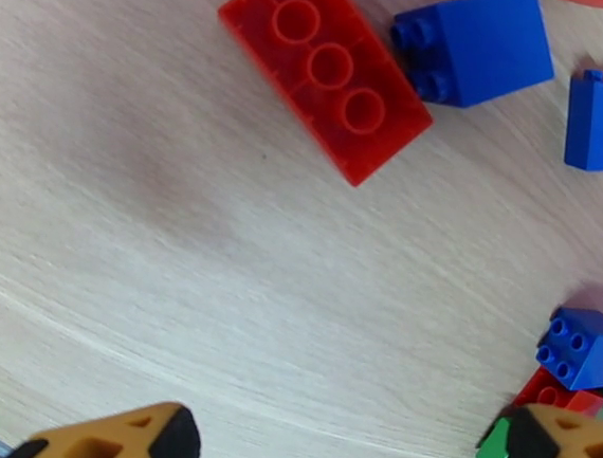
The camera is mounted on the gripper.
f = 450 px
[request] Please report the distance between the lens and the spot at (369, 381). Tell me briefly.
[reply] The camera is separated from the spot at (369, 381) by 18.3 centimetres.
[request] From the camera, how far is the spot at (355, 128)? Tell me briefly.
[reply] Looking through the camera, the spot at (355, 128) is about 12.5 centimetres away.
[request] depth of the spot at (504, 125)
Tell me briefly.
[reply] The spot at (504, 125) lies at roughly 15.6 centimetres from the camera.
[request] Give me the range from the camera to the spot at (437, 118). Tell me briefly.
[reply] The camera sees the spot at (437, 118) at a depth of 15.0 centimetres.
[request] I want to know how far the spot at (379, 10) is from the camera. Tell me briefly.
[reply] From where the picture was taken, the spot at (379, 10) is about 13.4 centimetres away.
